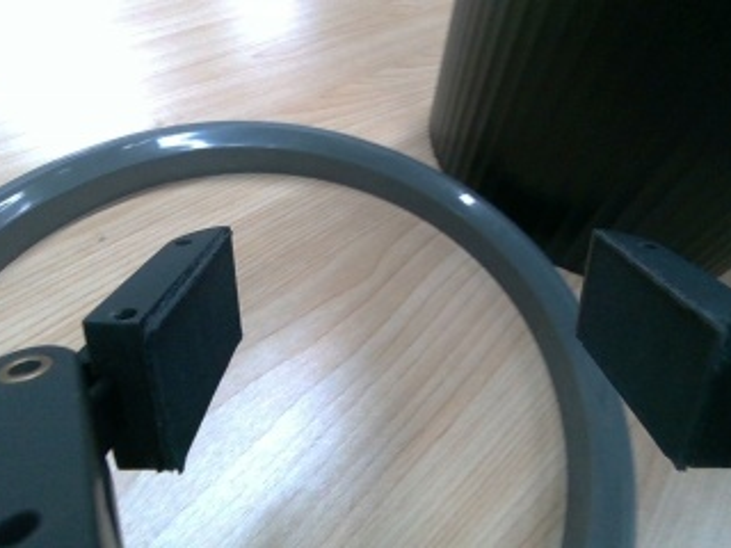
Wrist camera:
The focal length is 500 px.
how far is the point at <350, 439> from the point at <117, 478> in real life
roughly 7 cm
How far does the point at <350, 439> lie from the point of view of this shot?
roughly 17 cm
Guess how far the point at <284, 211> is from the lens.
roughly 23 cm
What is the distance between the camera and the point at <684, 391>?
roughly 8 cm
